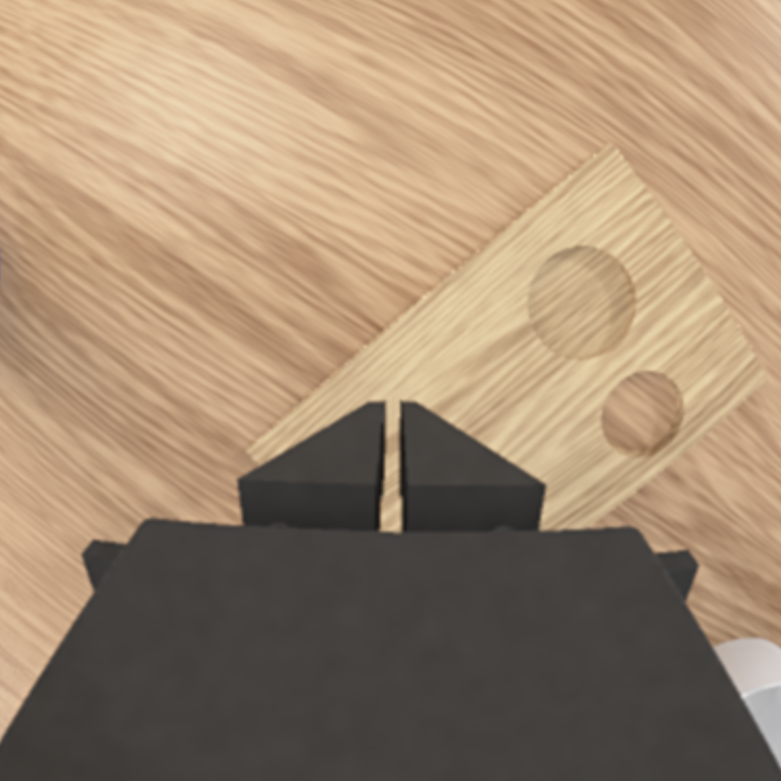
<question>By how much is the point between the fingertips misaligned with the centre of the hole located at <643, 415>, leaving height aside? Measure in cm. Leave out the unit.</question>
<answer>11</answer>
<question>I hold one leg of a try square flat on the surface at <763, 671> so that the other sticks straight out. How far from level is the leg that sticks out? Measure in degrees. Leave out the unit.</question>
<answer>2</answer>
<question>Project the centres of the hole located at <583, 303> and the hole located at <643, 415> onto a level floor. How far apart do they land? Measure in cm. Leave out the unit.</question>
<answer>6</answer>
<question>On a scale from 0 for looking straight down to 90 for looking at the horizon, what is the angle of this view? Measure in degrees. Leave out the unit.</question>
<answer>16</answer>
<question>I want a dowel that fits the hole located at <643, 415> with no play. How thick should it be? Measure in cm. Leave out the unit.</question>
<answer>4</answer>
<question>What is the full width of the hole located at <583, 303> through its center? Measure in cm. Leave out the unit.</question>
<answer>5</answer>
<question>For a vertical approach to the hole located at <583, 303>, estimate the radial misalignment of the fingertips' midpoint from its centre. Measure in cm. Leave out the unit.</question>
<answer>8</answer>
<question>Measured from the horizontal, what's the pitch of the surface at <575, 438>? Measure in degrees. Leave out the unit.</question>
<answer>0</answer>
